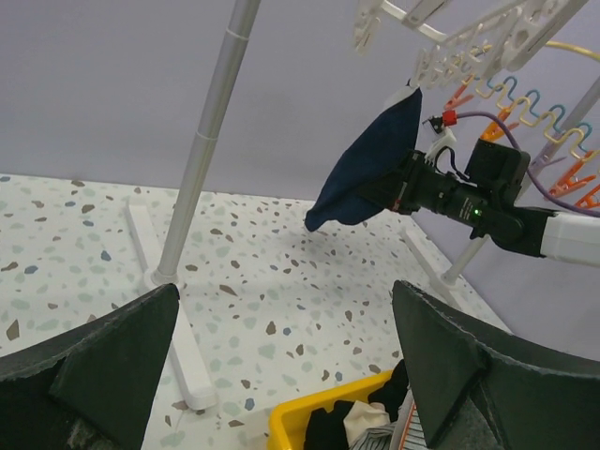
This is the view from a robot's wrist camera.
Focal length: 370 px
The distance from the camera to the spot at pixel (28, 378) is 6.6 centimetres.
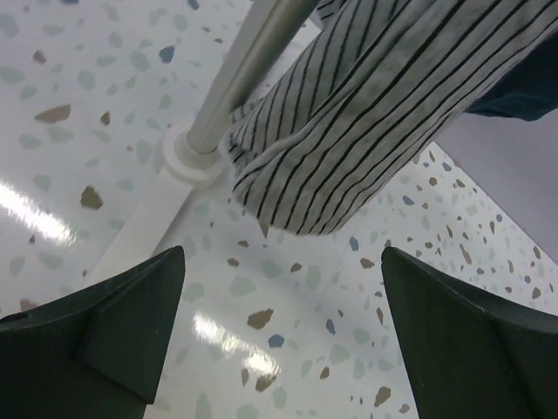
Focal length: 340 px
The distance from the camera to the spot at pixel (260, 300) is 31.1 centimetres.
